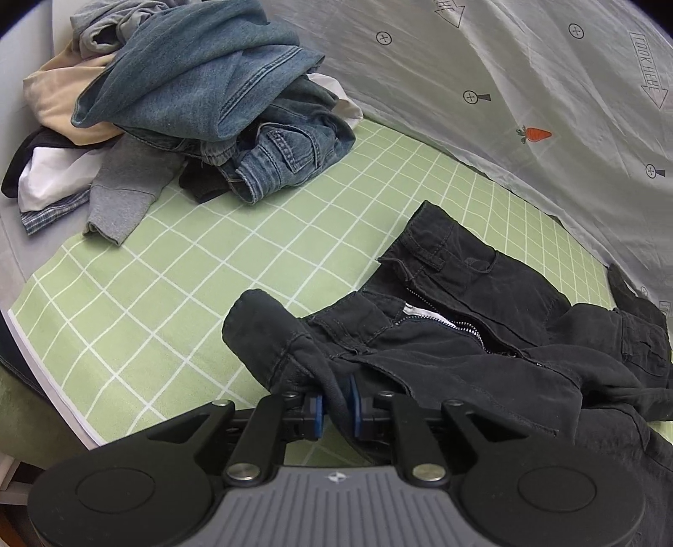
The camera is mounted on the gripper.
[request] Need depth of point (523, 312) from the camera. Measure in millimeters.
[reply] 298 mm.
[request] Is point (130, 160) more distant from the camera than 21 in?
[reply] Nope.
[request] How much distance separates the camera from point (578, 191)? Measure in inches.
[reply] 18.0 in.
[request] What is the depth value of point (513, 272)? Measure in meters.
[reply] 0.321 m.
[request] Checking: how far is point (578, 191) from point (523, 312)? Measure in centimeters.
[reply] 39.8 cm.
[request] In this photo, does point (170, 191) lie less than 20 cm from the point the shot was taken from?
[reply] Nope.
